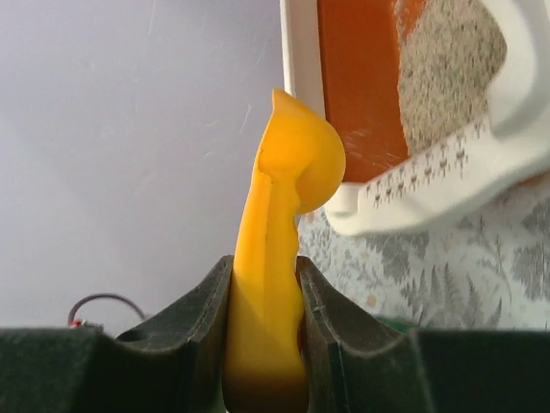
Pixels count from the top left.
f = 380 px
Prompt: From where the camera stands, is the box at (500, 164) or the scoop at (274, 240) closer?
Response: The scoop.

